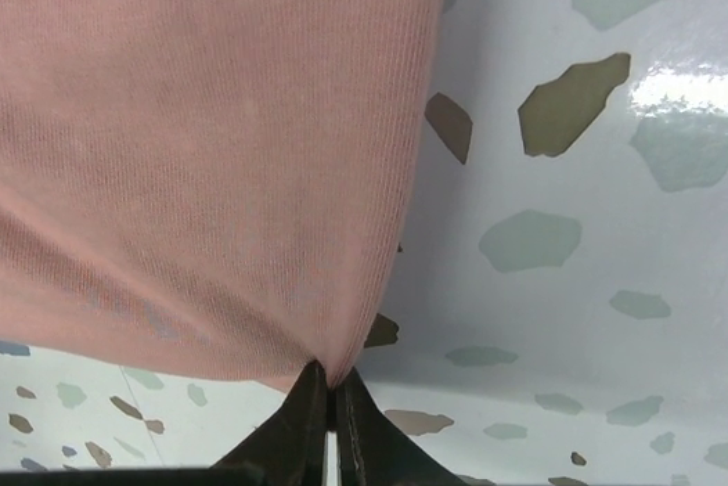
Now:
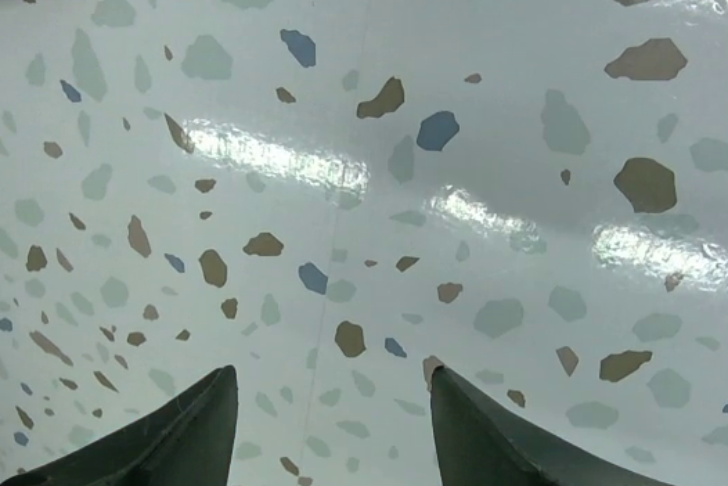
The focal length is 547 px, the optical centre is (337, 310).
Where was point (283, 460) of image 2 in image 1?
[114, 401]
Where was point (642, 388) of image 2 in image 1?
[621, 155]
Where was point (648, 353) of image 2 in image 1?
[620, 60]
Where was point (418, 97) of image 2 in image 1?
out of view
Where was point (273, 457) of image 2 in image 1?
[101, 399]
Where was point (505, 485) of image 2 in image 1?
on the gripper
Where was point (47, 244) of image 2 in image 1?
out of view
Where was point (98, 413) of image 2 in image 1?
out of view
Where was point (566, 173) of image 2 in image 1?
out of view
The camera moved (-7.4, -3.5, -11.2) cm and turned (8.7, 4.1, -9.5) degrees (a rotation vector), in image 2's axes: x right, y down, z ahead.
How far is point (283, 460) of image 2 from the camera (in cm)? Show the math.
In image 1: (114, 401)
Lens distortion: small
Without the rotation = (114, 401) rotated by (-8.7, -4.1, 9.5) degrees = (38, 449)
Shift in x = 38 - 283 = -245 px
Pixels from centre = 38 - 337 = -299 px
Depth = (focal length * move right - pixels from centre * move ahead) / shift = (547 * (-7.4) - (-299) * (-11.2)) / (-245) = (-4047.8 - 3348.8) / (-245) = -7396.6 / (-245) = 30.2 cm
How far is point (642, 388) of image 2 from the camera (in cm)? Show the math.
In image 1: (621, 155)
Lens distortion: small
Without the rotation = (621, 155) rotated by (-8.7, -4.1, 9.5) degrees = (581, 288)
Shift in y = 288 - 388 = -100 px
Pixels from centre = 288 - 310 = -22 px
Depth = (focal length * move down - pixels from centre * move ahead) / shift = (547 * (-3.5) - (-22) * (-11.2)) / (-100) = (-1914.5 - 246.4) / (-100) = -2160.9 / (-100) = 21.6 cm
